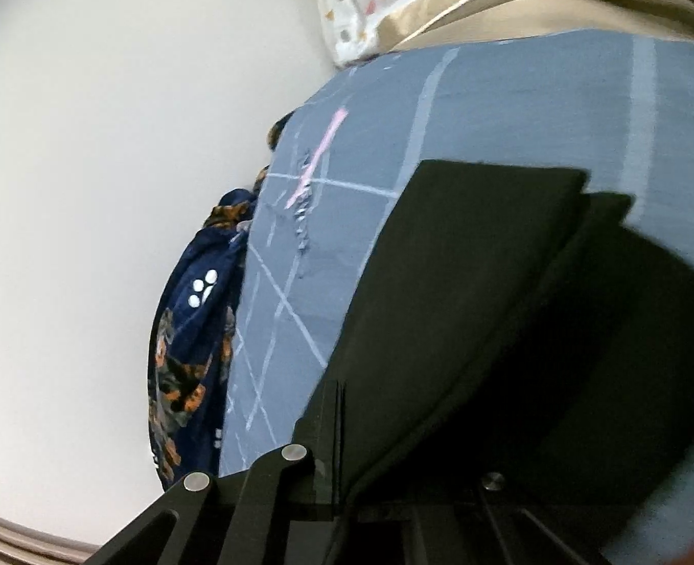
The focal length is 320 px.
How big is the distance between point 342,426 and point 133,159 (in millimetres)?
650

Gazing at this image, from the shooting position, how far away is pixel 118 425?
62.3 cm

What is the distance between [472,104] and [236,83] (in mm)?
578

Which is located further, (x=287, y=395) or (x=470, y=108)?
(x=287, y=395)

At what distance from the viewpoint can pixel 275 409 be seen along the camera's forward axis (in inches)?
11.51

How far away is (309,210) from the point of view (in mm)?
295

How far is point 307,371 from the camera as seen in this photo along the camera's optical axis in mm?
241

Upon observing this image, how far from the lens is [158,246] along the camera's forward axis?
1.846ft

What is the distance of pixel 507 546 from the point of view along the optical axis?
1.62 inches

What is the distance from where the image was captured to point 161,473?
2.060 feet

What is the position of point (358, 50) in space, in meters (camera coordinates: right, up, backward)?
(0.023, 0.441, -0.479)

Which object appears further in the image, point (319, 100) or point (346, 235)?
point (319, 100)

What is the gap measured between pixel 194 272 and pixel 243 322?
176 mm

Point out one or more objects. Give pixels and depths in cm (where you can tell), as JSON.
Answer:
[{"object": "black pants", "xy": [456, 319]}, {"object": "white wall", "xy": [88, 165], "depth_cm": 44.5}, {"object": "bedspread", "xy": [523, 98], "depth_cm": 10.7}]

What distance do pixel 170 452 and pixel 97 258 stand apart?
1.467 ft

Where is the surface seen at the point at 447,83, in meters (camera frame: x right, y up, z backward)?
(0.058, 0.118, -0.151)

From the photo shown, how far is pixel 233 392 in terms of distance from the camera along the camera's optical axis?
0.466m

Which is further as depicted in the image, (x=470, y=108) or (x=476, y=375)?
(x=470, y=108)
